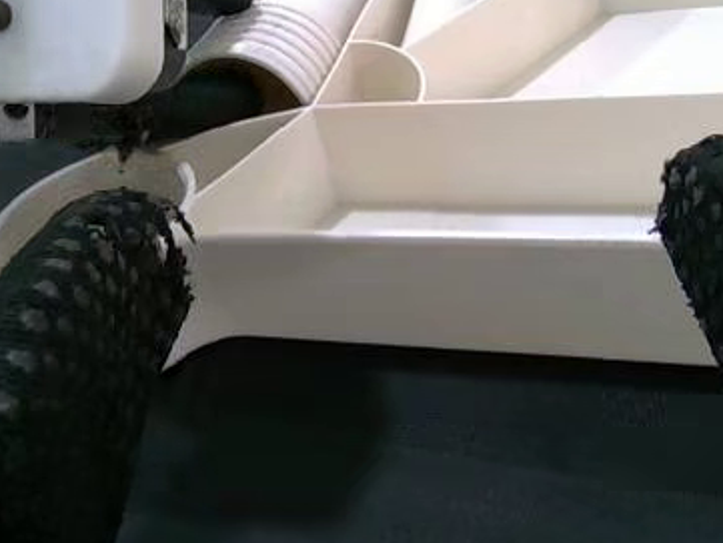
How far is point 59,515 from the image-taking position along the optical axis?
2.66 inches

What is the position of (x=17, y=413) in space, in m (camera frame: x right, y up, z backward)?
(-0.026, -0.011, -0.063)

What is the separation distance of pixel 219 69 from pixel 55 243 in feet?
0.51

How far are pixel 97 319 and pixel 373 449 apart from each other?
11.2cm

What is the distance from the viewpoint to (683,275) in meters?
0.10

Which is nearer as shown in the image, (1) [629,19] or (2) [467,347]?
(2) [467,347]

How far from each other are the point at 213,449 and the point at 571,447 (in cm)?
8.0

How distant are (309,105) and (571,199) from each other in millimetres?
76

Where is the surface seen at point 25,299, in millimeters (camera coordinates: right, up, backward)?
(-30, -2, -72)

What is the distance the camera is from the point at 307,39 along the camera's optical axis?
0.795ft

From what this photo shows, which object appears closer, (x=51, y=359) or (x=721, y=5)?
(x=51, y=359)

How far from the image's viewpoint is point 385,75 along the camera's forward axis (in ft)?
0.81

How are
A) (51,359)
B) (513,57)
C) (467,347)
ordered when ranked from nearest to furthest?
(51,359) < (467,347) < (513,57)

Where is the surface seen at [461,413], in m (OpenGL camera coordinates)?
(0.022, -0.031, -0.182)

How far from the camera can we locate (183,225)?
10.1 cm

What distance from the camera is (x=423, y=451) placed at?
17.7cm

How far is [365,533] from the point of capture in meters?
0.17

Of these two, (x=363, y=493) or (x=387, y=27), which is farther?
(x=387, y=27)

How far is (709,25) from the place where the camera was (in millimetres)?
271

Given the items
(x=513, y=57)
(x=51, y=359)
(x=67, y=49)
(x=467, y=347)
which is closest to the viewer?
(x=51, y=359)

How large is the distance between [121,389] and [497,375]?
12.1 cm

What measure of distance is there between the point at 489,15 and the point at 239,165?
0.345 ft

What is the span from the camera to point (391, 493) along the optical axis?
171 mm
